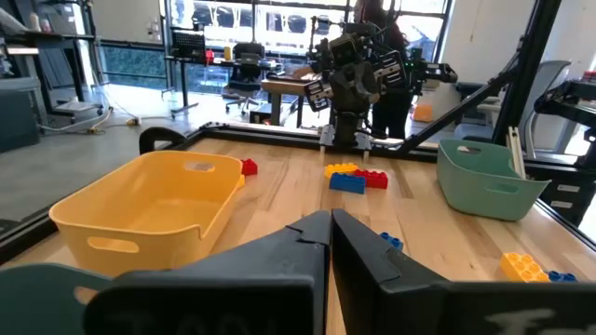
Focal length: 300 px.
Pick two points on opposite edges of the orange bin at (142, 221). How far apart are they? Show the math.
Real size ≈ 21.5 cm
Edge pixels: (77, 260), (241, 167)
Apparent size = √((241 − 77)² + (260 − 167)²) = 189 px
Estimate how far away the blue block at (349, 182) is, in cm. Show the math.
Real size ≈ 6.4 cm
Edge pixels: (330, 180), (365, 185)
Apparent size = √((365 − 330)² + (185 − 180)²) = 35 px
Distance from the camera = focal length × real size / apparent size = 300 × 6.4 / 35 = 54.9 cm
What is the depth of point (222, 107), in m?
4.394
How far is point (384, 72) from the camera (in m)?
0.551
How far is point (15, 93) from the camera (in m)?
2.611
